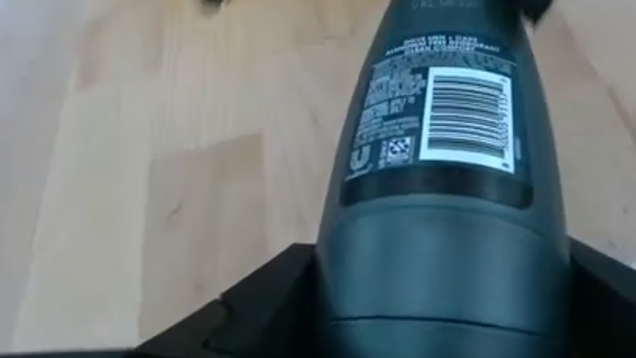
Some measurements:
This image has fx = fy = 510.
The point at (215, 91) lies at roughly 23.9 cm from the camera.
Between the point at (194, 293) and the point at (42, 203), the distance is 8.7 cm.
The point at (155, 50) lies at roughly 26.5 cm from the camera.
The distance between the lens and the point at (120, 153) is 23.2 cm.
